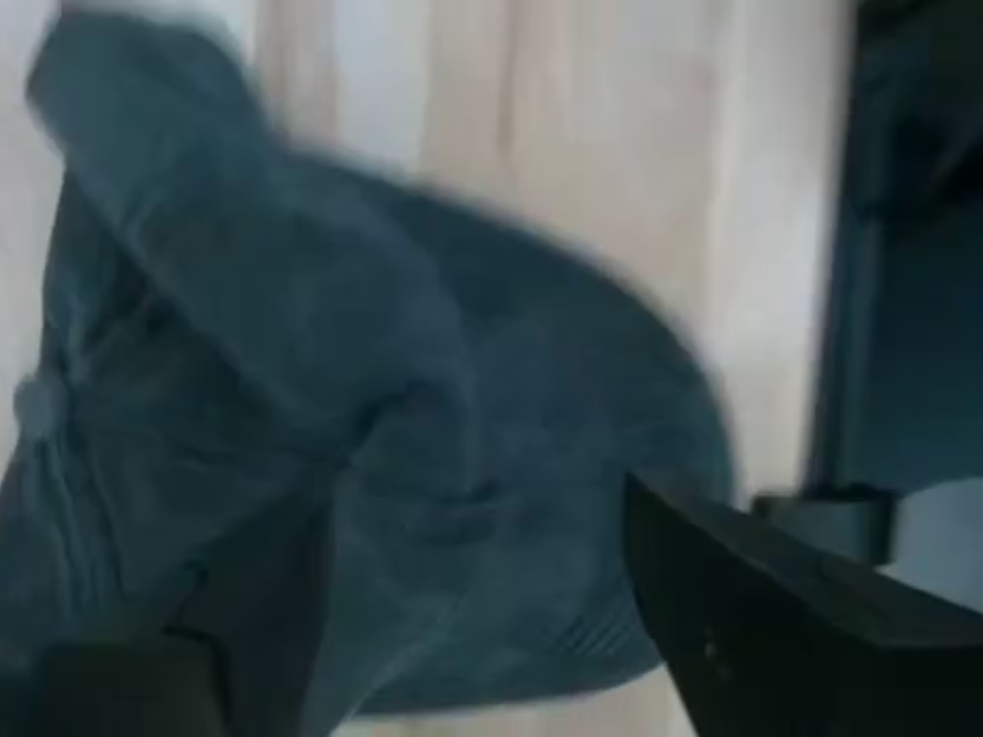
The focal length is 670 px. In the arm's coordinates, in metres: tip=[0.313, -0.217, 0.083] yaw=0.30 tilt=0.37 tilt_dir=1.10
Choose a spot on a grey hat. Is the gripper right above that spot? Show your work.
Grey hat: pixel (345, 410)
Where the gripper would land: (422, 455)
Error right in the picture ≈ -0.015 m
Error up in the picture ≈ 0.009 m
Picture right, in the arm's axes = (cos(yaw), sin(yaw)) = (cos(0.30), sin(0.30)) = (0.955, 0.296)
Picture up, in the arm's axes = (-sin(yaw), cos(yaw)) = (-0.296, 0.955)
Move = error right × picture right + error up × picture up = -0.015 × (0.955, 0.296) + 0.009 × (-0.296, 0.955) = (-0.017, 0.004) m
Goal = tip + move = (0.313, -0.217) + (-0.017, 0.004) = (0.296, -0.213) m
Distance to move = √((-0.017)² + 0.004²) = 0.017 m
Lined up (within 0.02 m)? 0.017 < 0.02, so yes
